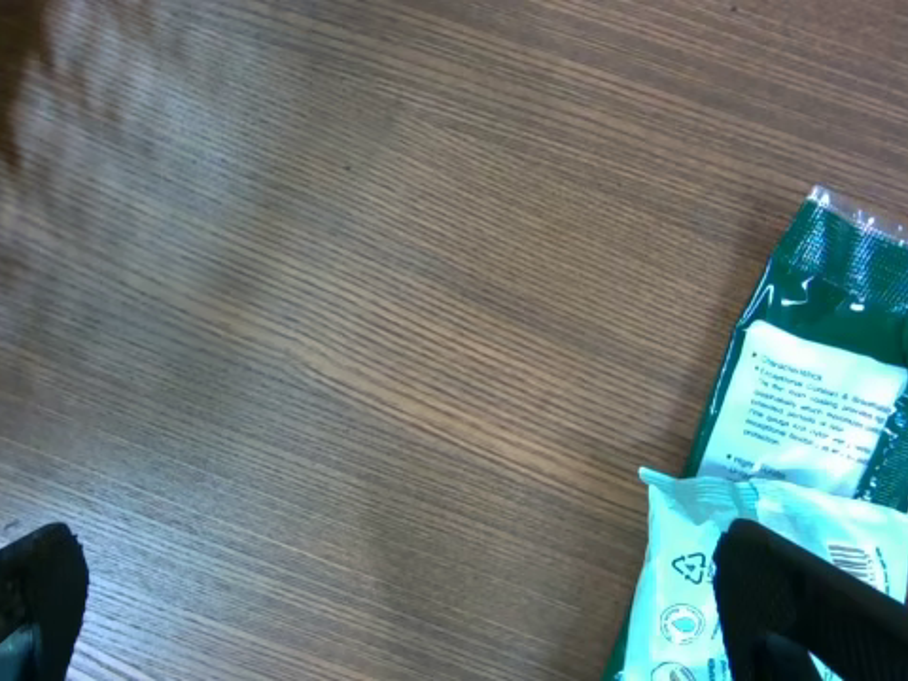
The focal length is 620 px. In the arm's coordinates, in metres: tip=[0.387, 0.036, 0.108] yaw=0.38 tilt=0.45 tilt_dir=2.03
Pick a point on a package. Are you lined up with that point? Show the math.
Package: pixel (854, 532)
Spot straight below the gripper: (414, 437)
Offset right in the picture ≈ 0.134 m
Offset up in the picture ≈ -0.022 m
Picture right, in the arm's axes = (cos(yaw), sin(yaw)) = (cos(0.38), sin(0.38)) = (0.929, 0.371)
Picture up, in the arm's axes = (-sin(yaw), cos(yaw)) = (-0.371, 0.929)
Move = offset right · picture right + offset up · picture up = 0.134 · (0.929, 0.371) + (-0.022) · (-0.371, 0.929) = (0.133, 0.029) m
Goal = tip + move = (0.387, 0.036) + (0.133, 0.029) = (0.520, 0.065) m
Distance to move = √(0.133² + 0.029²) = 0.136 m
Lined up (within 0.02 m)? 0.136 ≥ 0.02, so no
